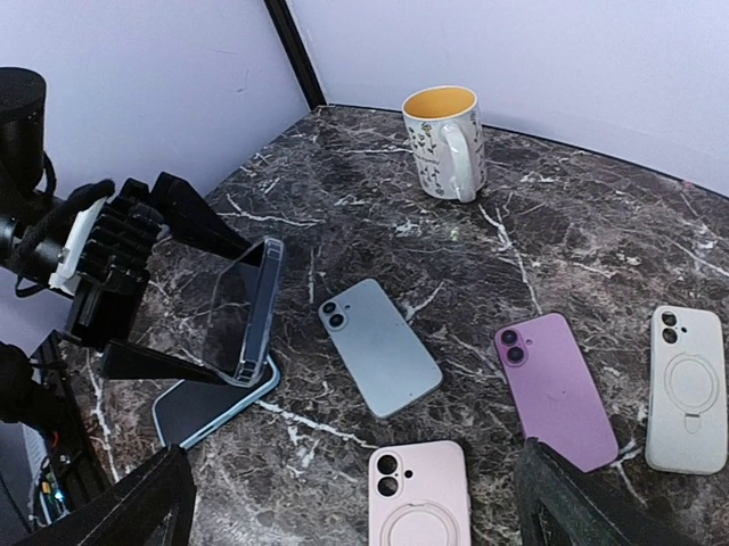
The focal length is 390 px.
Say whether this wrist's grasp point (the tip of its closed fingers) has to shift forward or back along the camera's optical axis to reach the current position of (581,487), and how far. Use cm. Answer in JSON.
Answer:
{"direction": "back", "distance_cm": 2.8}

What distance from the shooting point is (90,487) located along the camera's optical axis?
34.0cm

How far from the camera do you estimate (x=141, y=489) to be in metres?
0.070

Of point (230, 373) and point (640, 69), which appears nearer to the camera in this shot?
point (230, 373)

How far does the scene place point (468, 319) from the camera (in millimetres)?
357

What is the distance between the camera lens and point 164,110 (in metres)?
0.603

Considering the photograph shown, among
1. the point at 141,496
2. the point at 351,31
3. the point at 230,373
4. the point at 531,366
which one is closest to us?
the point at 141,496

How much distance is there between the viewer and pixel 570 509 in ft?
0.221

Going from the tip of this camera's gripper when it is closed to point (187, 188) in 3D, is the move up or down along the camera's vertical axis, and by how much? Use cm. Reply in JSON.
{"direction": "up", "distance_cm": 10.3}

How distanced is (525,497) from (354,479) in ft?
0.762

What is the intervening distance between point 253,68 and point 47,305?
1.992ft

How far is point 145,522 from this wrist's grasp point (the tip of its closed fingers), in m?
0.055

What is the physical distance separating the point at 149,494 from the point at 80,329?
147mm

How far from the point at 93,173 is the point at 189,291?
29.3 centimetres

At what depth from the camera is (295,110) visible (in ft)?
2.670

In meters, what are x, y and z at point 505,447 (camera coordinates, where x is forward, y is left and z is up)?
(0.271, -0.119, -0.137)

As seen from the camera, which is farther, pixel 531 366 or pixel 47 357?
pixel 47 357

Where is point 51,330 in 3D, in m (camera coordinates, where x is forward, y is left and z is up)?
(0.572, 0.562, -0.105)

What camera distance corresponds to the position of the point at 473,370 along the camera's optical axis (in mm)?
323

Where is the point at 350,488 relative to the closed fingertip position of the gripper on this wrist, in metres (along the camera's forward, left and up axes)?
(0.193, 0.003, -0.124)

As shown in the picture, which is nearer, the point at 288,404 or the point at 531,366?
the point at 531,366

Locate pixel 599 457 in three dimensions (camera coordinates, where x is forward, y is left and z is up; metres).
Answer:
(0.233, -0.186, -0.139)

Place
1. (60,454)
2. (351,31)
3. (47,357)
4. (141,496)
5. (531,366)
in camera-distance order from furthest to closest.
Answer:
(351,31) → (47,357) → (60,454) → (531,366) → (141,496)

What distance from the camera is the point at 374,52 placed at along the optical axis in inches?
24.74

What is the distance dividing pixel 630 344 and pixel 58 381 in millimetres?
724

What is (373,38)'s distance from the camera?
60.2 centimetres

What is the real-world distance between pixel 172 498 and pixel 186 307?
0.443 meters
